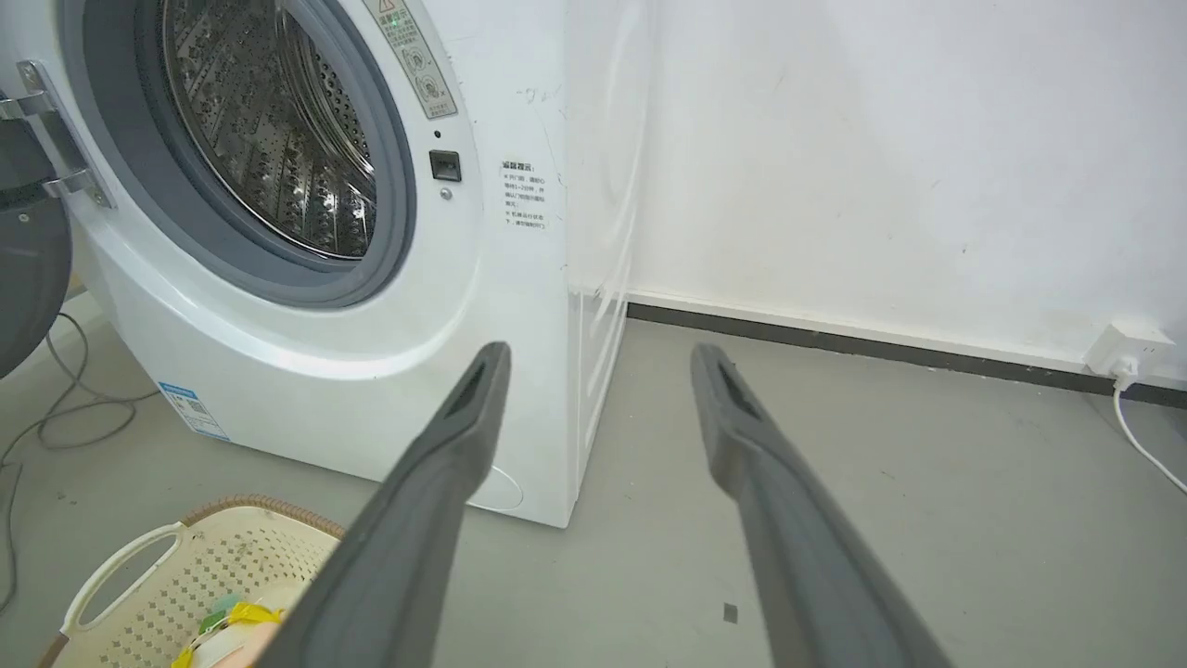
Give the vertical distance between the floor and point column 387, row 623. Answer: 537 mm.
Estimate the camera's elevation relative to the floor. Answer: 600 mm.
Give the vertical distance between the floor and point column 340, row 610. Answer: 538 mm.
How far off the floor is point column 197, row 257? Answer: 358 mm.
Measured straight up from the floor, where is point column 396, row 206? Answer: 446 mm.
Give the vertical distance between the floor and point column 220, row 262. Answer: 355 mm.
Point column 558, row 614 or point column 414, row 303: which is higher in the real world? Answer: Point column 414, row 303.
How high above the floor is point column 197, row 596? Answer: 78 mm.
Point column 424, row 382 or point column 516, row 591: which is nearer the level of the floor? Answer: Point column 516, row 591.
